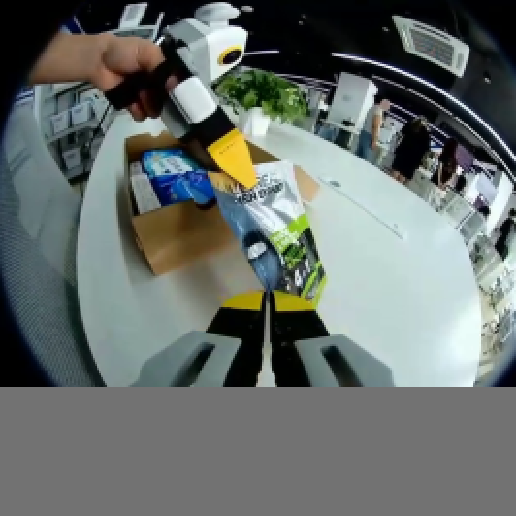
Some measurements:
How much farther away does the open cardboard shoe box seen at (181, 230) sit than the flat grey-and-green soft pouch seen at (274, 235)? Along the optical axis, the open cardboard shoe box seen at (181, 230) is offset behind the flat grey-and-green soft pouch seen at (274, 235) by 2.5 cm.
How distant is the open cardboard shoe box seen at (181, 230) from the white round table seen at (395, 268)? The 3D distance between the white round table seen at (395, 268) and the open cardboard shoe box seen at (181, 230) comes to 34.7 cm.
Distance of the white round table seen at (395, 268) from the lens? The white round table seen at (395, 268) appears at a camera distance of 22.9 cm.
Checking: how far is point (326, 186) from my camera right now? In camera coordinates, point (326, 186) has a depth of 45.0 cm.
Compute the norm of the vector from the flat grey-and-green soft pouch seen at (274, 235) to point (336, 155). Measured in 3D, the distance from the flat grey-and-green soft pouch seen at (274, 235) to point (336, 155) is 76.2 cm.
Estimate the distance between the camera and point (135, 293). Judging by eye, point (135, 293) is 13.8 cm from the camera.
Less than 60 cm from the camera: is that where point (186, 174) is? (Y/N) Y.
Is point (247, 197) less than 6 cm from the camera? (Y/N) N.
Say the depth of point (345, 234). The distance from the camera to point (345, 234) is 29.2 cm.
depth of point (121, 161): The camera sees point (121, 161) at a depth of 38.3 cm.
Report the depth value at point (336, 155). The camera sees point (336, 155) at a depth of 77.2 cm.
